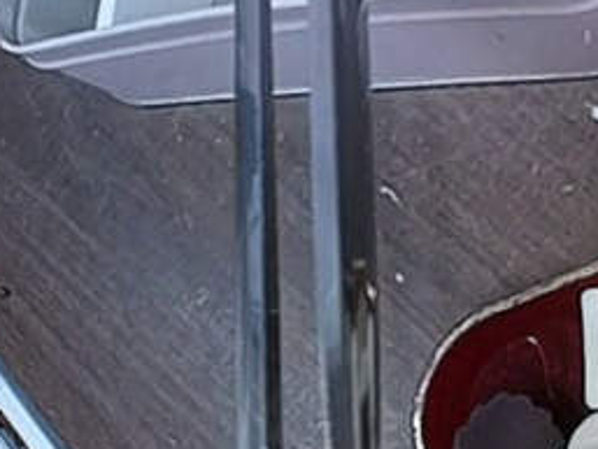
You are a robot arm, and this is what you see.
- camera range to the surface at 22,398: 26.6 cm
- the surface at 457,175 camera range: 20.9 cm
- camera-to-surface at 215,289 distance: 23.7 cm
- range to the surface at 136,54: 20.7 cm
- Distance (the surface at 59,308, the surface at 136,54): 10.2 cm
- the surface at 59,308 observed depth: 26.4 cm
